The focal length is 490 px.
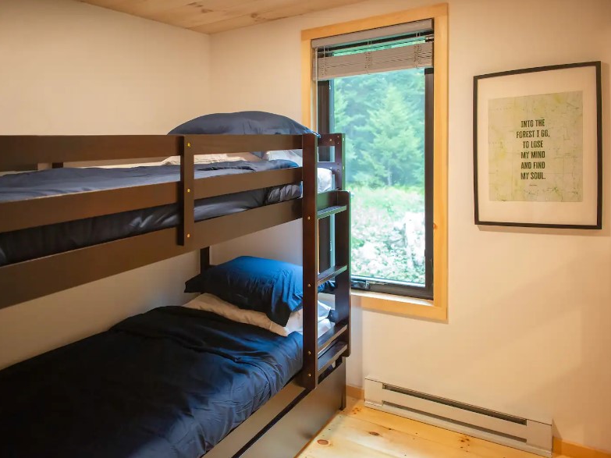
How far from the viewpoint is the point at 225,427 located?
177 cm

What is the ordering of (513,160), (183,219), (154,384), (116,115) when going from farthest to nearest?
(116,115) → (513,160) → (154,384) → (183,219)

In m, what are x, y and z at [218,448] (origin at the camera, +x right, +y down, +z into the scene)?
(-0.31, 0.78, 1.75)

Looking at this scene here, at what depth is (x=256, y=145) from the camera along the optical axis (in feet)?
5.93

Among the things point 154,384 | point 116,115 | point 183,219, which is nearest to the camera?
point 183,219

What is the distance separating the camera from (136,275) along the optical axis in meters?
2.80

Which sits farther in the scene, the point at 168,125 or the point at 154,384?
the point at 168,125

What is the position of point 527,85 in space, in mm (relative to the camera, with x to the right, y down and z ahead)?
(979, -634, 2175)

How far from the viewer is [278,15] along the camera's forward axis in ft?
9.05

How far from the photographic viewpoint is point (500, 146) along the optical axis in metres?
2.26

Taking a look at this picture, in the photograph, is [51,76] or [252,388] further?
[51,76]

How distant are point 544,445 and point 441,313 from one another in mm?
731

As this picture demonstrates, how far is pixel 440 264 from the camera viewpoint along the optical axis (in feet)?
8.10

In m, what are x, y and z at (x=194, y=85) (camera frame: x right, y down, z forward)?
(-0.70, -0.91, 3.11)

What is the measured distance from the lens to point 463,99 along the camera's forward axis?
2.35m

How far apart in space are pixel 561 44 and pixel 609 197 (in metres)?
0.68

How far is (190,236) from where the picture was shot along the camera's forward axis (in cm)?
151

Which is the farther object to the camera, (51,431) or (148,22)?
(148,22)

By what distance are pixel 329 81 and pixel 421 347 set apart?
1.55 m

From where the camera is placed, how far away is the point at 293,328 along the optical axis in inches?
94.8

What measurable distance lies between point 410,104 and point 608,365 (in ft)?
5.04

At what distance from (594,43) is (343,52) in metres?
1.19

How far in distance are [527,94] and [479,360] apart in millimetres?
1273
